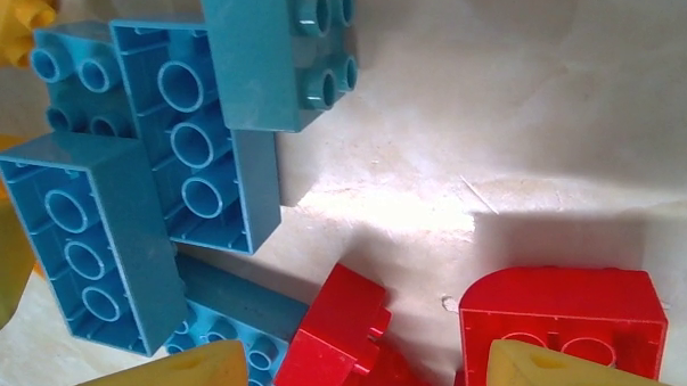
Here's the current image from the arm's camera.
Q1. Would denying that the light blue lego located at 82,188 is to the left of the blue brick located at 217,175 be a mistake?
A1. Yes.

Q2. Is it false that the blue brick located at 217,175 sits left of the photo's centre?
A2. No.

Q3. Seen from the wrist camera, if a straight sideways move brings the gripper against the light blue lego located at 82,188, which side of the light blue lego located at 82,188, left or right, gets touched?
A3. Right.

